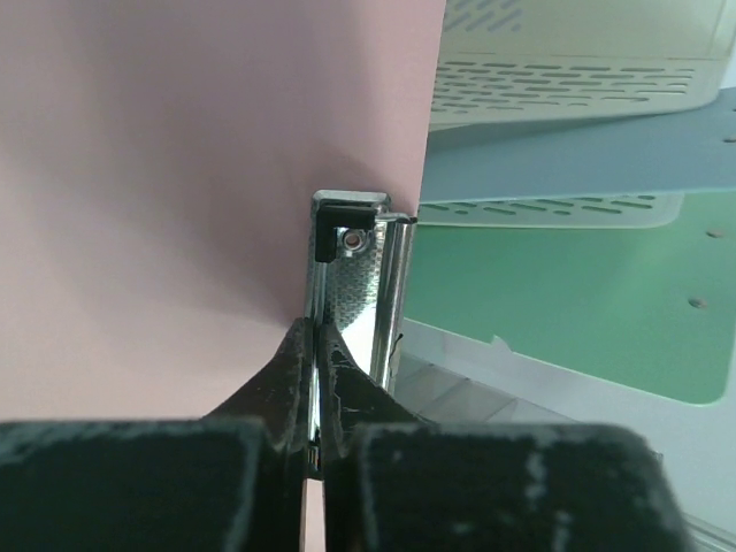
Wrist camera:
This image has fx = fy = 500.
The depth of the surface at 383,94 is 12.8 cm.
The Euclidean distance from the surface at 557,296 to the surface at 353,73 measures 22.5 cm.
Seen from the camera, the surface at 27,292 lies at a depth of 12.7 cm.
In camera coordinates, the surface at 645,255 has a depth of 32.3 cm.
